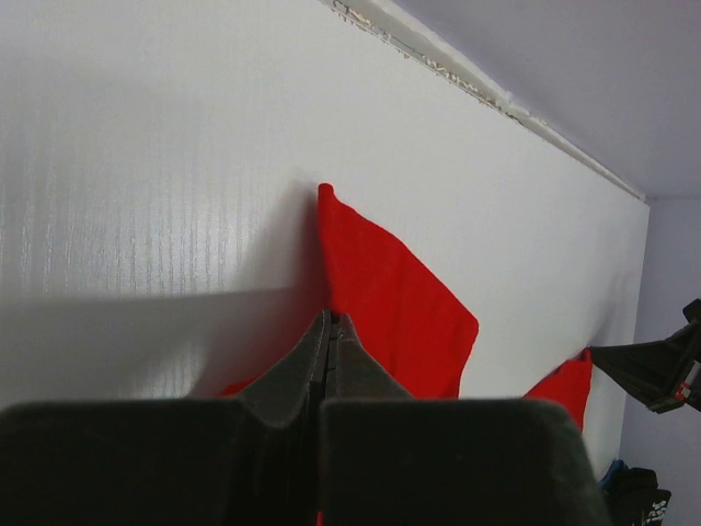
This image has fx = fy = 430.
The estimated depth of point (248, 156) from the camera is 150mm.
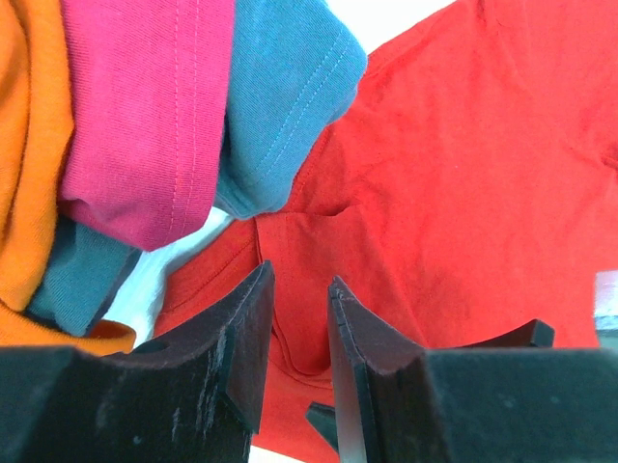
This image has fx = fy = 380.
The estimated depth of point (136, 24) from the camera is 109mm.
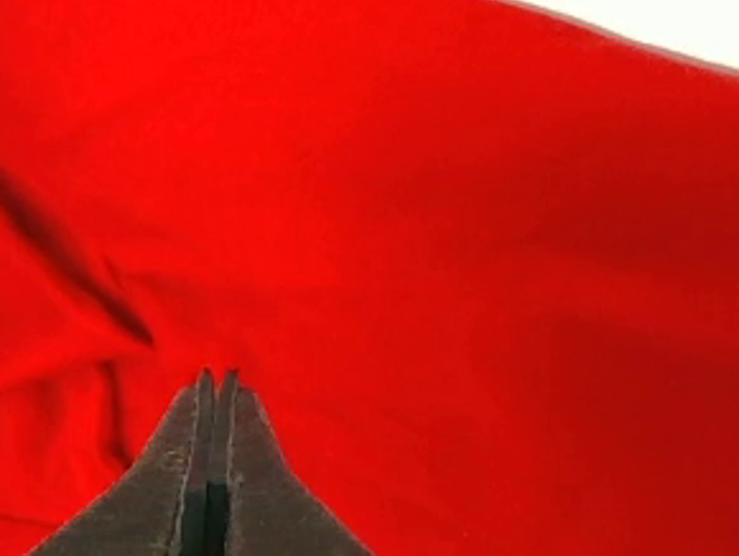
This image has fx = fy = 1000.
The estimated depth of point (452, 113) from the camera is 188mm.
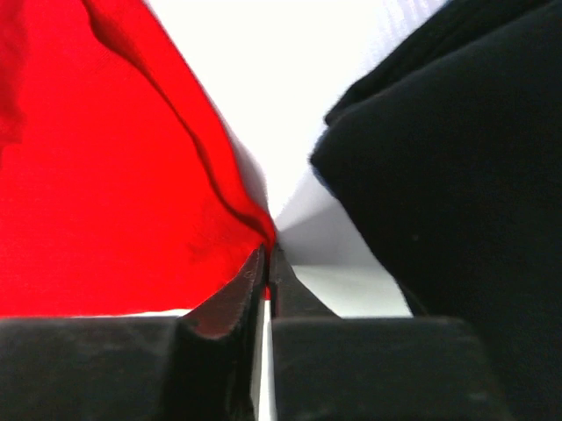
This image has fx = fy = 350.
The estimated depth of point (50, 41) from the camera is 120mm.
